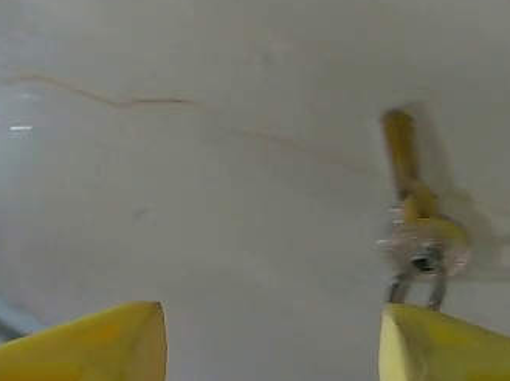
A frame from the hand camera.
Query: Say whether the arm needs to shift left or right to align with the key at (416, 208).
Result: right
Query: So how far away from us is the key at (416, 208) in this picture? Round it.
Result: about 11 centimetres
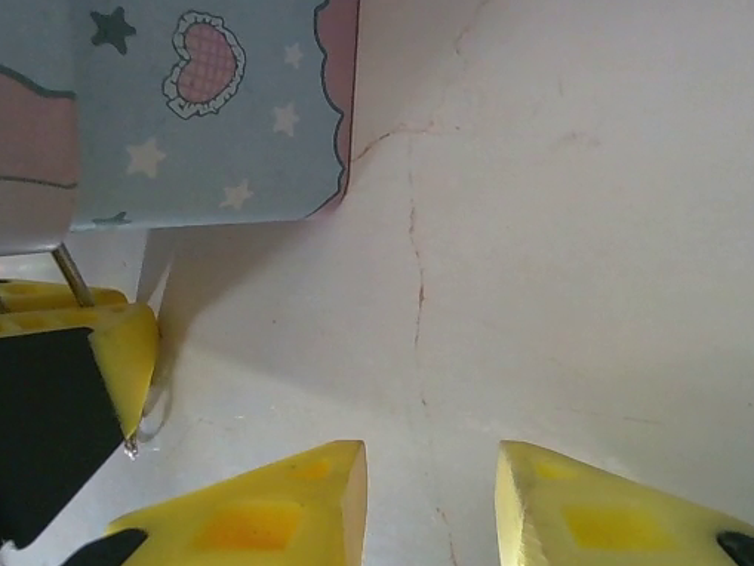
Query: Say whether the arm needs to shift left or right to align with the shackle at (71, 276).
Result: left
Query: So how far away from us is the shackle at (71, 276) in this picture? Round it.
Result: about 18 centimetres
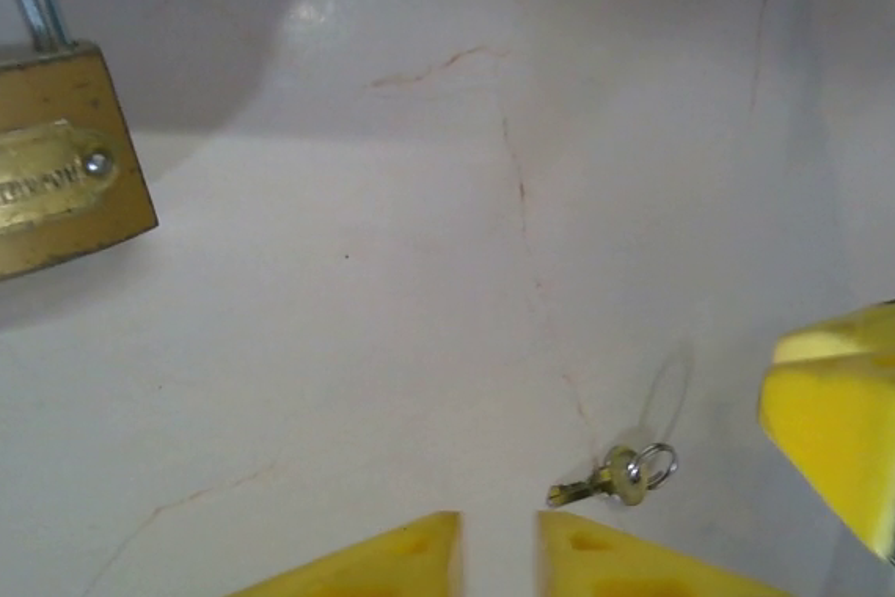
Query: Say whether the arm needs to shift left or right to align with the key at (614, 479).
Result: right
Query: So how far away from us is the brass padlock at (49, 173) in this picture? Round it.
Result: about 8 centimetres
